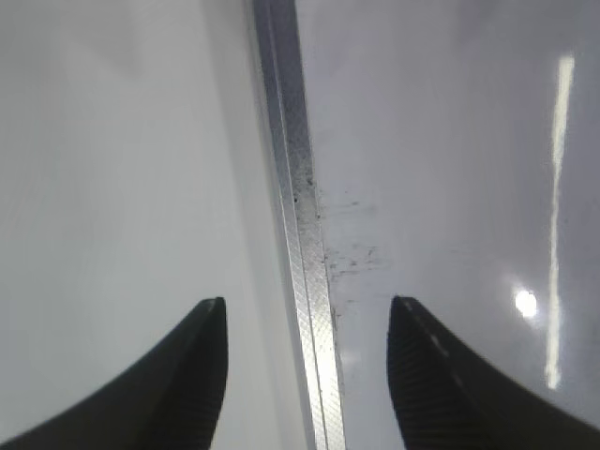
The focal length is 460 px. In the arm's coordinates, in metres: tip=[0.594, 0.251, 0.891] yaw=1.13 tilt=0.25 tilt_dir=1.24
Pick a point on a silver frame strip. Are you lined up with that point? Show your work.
Silver frame strip: pixel (276, 22)
Where the gripper would land: (256, 213)
Gap right in the picture ≈ 0.008 m
Gap up in the picture ≈ 0.078 m
Picture right, in the arm's axes = (cos(yaw), sin(yaw)) = (cos(1.13), sin(1.13)) = (0.427, 0.904)
Picture up, in the arm's axes = (-sin(yaw), cos(yaw)) = (-0.904, 0.427)
Move = gap right × picture right + gap up × picture up = 0.008 × (0.427, 0.904) + 0.078 × (-0.904, 0.427) = (-0.067, 0.041) m
Goal = tip + move = (0.594, 0.251) + (-0.067, 0.041) = (0.527, 0.292) m
Distance to move = √((-0.067)² + 0.041²) = 0.079 m
Lined up (within 0.02 m)? 0.079 ≥ 0.02, so no
